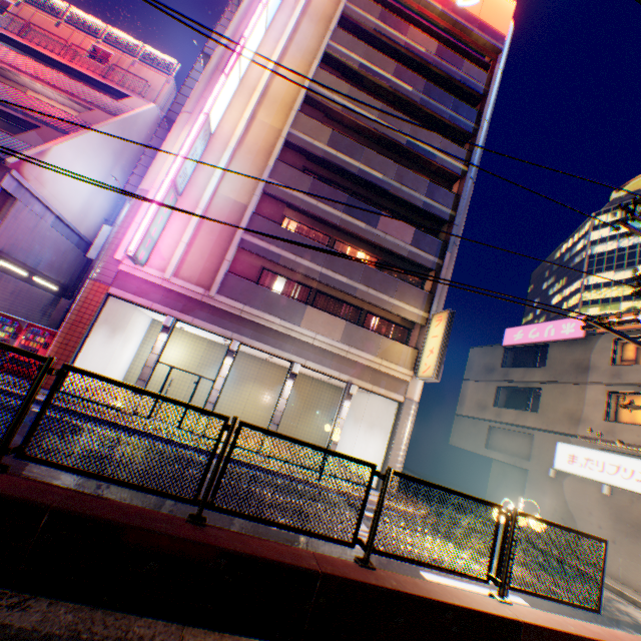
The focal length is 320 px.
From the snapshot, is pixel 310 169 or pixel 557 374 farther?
pixel 557 374

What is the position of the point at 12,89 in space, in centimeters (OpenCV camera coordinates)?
(-1483, -1111, 1543)

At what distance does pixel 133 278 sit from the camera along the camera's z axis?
532 inches

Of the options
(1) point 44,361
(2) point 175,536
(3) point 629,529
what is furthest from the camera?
(3) point 629,529

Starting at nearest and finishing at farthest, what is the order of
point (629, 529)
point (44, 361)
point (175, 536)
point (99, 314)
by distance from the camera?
point (175, 536) < point (44, 361) < point (99, 314) < point (629, 529)

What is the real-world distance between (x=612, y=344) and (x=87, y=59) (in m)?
36.0

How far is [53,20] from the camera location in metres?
20.5

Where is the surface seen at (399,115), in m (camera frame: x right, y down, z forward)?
(4.47, -11.65, 18.23)

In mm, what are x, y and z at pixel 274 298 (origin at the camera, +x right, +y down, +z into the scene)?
(-2092, -988, 14711)

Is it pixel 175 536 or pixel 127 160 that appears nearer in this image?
pixel 175 536

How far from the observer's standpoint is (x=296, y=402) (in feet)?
71.5

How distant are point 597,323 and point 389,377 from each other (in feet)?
32.6

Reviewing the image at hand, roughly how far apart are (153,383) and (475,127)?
25.2 metres

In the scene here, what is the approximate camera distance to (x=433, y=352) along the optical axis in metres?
14.8

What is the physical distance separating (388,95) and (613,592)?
26.2 meters

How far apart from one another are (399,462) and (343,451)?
5.56 m

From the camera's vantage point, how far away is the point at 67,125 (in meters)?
15.3

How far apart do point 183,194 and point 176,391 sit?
38.7ft

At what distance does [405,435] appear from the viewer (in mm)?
15492

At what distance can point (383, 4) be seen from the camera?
2041 cm

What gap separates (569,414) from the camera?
18250mm

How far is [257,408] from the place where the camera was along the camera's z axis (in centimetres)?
2108

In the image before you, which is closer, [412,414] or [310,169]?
[412,414]
